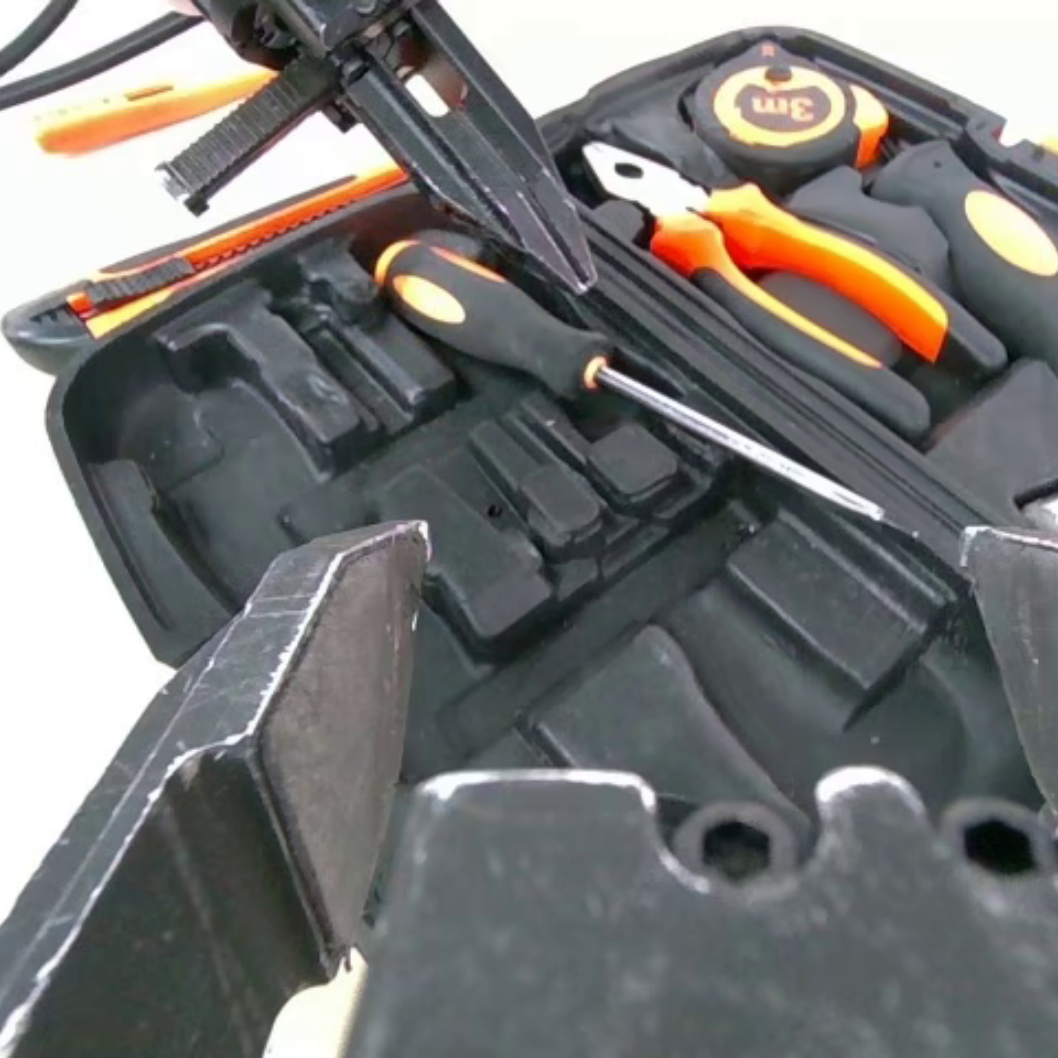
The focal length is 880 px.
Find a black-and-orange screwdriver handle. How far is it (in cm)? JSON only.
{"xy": [1030, 287], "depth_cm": 23.8}
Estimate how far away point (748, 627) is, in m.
0.20
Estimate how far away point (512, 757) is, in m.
0.18
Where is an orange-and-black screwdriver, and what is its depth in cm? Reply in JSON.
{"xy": [446, 296], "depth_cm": 24.6}
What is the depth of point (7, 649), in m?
0.21
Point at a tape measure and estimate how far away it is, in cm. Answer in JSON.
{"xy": [774, 115], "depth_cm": 29.0}
